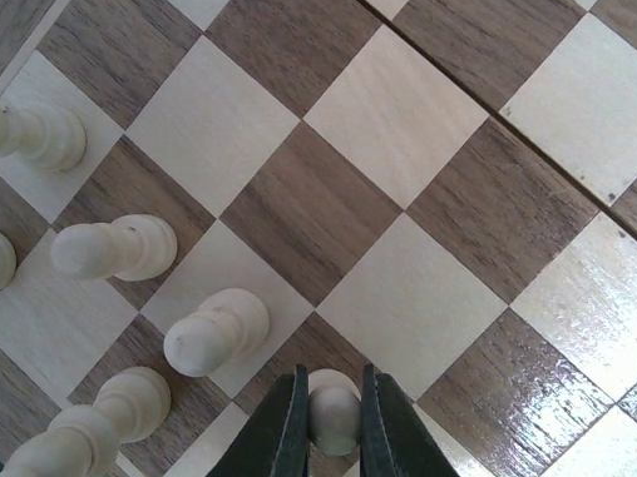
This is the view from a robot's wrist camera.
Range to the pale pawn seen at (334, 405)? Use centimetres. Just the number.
8.7

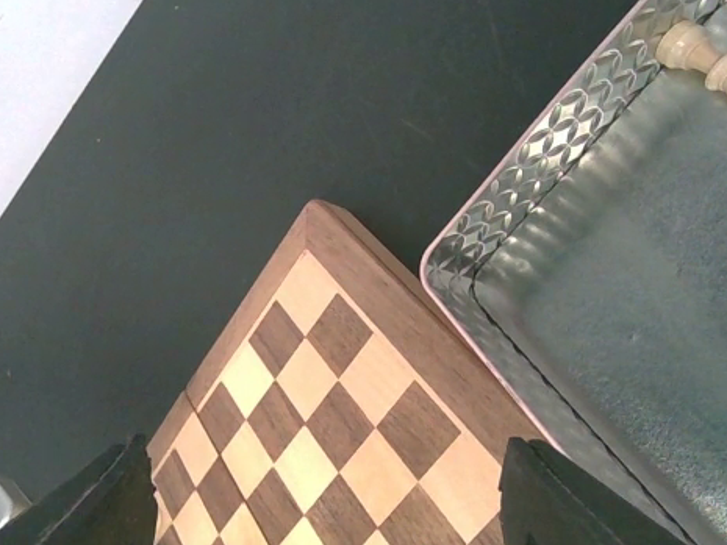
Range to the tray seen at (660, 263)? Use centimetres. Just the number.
23.9

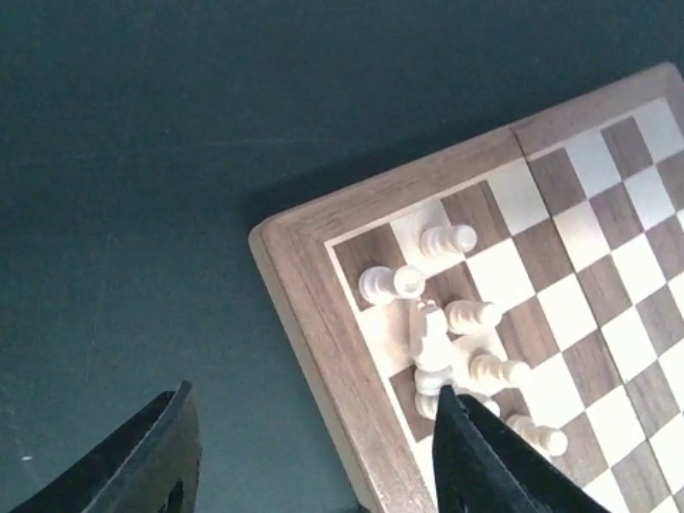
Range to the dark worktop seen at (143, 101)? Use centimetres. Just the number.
23.9

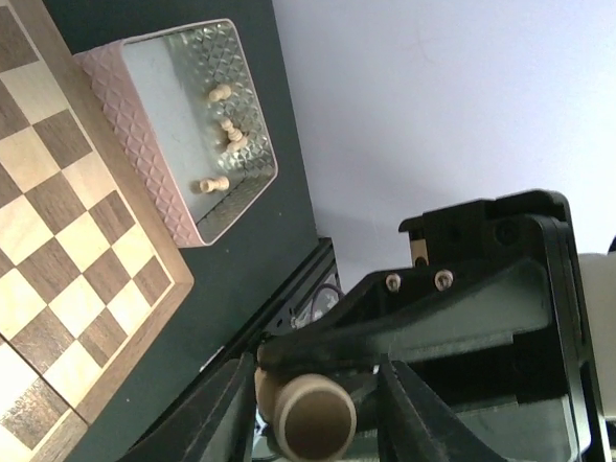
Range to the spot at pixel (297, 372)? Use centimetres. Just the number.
9.4

